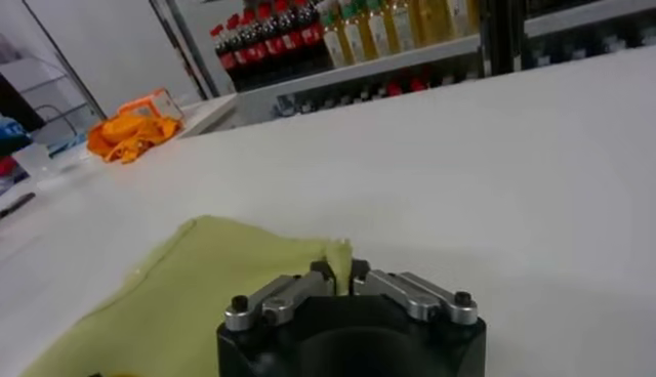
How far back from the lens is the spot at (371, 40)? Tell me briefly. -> Close to 0.996 m.
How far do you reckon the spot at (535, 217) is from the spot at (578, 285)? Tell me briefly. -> Around 0.061 m.
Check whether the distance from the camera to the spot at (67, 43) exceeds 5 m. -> No.
